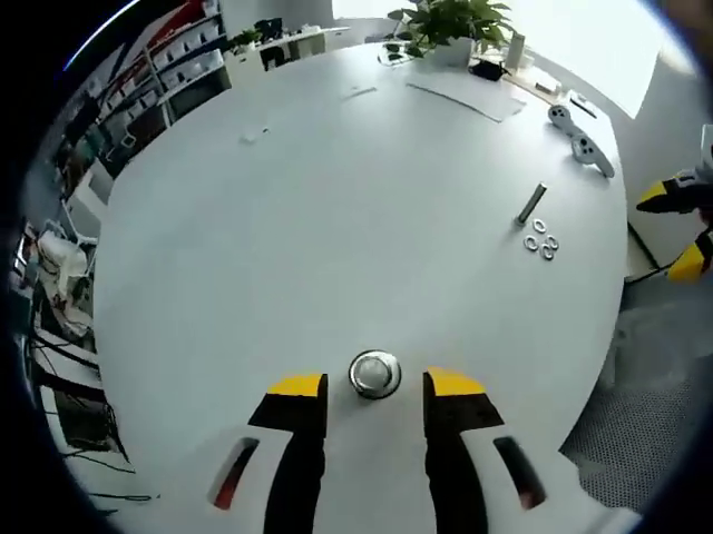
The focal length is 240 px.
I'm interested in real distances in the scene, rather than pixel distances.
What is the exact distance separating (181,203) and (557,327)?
1.708 ft

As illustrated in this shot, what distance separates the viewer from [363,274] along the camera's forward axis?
0.21m

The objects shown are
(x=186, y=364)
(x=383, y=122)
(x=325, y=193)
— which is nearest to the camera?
(x=186, y=364)

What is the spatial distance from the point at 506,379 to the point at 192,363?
0.29 m

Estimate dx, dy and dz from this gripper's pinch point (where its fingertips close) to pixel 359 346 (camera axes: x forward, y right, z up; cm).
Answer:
(5.5, -0.8, -1.0)

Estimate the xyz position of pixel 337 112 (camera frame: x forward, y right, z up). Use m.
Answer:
(0.346, -0.062, 0.277)

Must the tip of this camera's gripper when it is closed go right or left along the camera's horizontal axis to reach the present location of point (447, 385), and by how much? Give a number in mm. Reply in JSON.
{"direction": "right", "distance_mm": 34}

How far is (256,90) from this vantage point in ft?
1.56

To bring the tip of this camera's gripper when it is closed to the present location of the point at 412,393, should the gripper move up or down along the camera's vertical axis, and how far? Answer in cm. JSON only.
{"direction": "down", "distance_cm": 4.4}

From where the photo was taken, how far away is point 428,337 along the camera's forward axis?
180mm

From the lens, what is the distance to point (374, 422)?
15.1 cm

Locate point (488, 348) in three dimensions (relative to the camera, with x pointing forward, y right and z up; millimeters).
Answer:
(172, 97, -66)

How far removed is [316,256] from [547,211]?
0.29 meters

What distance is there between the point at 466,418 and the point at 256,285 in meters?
0.20

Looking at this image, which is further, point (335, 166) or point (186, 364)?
point (335, 166)

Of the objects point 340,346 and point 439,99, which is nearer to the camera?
point 340,346

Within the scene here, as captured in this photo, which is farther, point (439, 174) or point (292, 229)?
point (439, 174)

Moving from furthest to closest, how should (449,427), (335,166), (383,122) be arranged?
(383,122), (335,166), (449,427)

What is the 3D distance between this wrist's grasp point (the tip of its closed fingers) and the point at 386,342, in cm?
5.8

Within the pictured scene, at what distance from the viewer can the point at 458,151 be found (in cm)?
28.6

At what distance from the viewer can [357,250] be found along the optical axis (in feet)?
0.71

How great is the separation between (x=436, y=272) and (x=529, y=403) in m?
0.15

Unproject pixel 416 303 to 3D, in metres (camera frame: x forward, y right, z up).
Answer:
(0.193, 0.037, -0.028)

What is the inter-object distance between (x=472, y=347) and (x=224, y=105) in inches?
31.68

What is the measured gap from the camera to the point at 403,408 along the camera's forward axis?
155 millimetres

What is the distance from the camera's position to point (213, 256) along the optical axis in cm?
22.2

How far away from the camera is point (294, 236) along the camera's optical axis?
0.746ft
